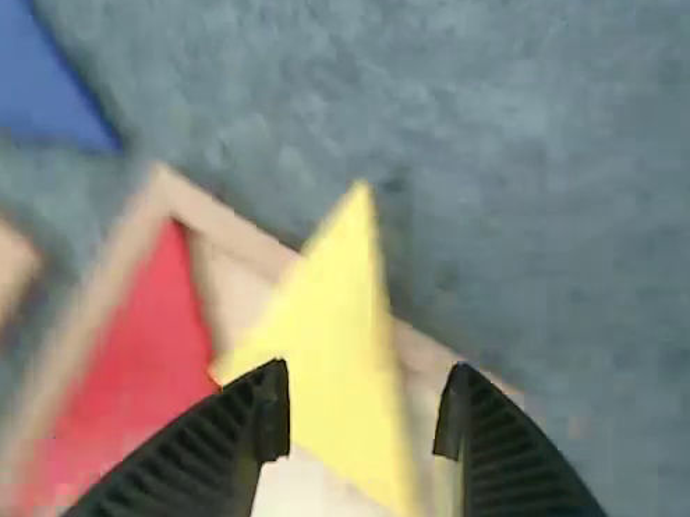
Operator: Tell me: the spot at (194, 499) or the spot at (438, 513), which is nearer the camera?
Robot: Going with the spot at (194, 499).
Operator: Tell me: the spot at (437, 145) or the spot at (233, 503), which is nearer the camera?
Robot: Going with the spot at (233, 503).
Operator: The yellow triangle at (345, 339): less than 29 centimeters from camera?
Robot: Yes.
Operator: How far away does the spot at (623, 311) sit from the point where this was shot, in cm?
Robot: It's 19.7 centimeters away.
